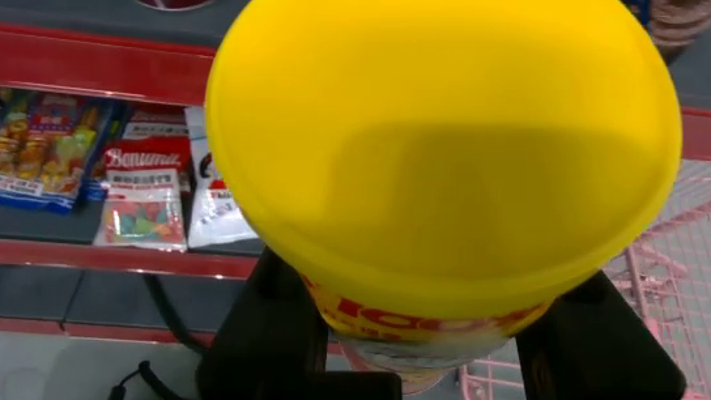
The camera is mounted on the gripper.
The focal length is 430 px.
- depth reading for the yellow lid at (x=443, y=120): 6.4 cm
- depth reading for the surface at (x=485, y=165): 6.1 cm
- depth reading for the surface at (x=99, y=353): 98.8 cm
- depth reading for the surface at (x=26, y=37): 27.0 cm
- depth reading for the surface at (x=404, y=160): 6.2 cm
